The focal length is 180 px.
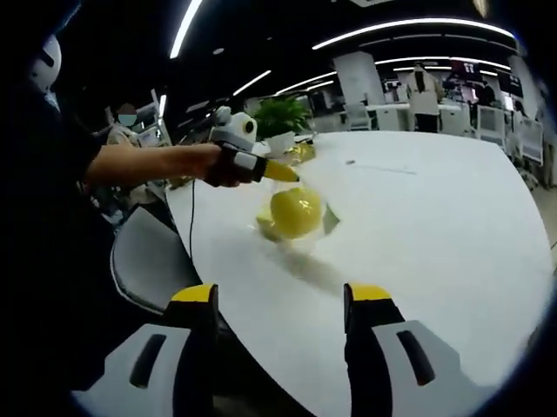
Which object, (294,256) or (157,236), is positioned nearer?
(294,256)

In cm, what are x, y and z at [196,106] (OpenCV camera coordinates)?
(-243.4, -290.4, 440.7)

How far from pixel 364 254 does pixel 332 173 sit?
37.8 centimetres

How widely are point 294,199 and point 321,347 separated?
7.89 inches

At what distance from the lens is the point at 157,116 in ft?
6.17

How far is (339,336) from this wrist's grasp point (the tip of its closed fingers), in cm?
12.2

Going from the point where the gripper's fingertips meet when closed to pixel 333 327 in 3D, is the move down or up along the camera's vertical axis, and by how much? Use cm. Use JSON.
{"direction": "down", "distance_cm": 9.4}

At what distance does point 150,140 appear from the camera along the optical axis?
1.98m

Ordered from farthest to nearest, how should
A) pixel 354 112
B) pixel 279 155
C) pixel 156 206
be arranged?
1. pixel 354 112
2. pixel 156 206
3. pixel 279 155

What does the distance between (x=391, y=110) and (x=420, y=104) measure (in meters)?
0.69

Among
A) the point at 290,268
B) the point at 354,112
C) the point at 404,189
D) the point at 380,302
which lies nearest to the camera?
the point at 380,302

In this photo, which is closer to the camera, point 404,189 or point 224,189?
point 404,189

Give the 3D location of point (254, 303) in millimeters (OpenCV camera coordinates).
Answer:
(-38, 149, 250)

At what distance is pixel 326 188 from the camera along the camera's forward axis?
0.51 m

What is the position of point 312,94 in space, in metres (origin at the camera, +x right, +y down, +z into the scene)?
(0.981, -3.310, 4.676)

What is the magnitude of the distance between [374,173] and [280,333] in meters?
0.49

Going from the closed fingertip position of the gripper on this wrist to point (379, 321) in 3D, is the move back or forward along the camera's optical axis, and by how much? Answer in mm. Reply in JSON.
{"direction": "back", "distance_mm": 69}

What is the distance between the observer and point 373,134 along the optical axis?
3.058 ft

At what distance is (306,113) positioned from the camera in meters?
0.89

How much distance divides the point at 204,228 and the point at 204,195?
1.179 ft

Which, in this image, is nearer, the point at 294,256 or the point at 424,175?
the point at 294,256

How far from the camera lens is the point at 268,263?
32.2cm

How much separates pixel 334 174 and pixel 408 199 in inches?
11.08

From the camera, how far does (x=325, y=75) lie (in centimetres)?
435.1

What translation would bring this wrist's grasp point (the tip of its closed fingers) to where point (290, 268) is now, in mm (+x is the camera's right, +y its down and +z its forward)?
(6, 50, 170)

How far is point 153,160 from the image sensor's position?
284mm

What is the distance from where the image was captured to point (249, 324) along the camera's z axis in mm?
219
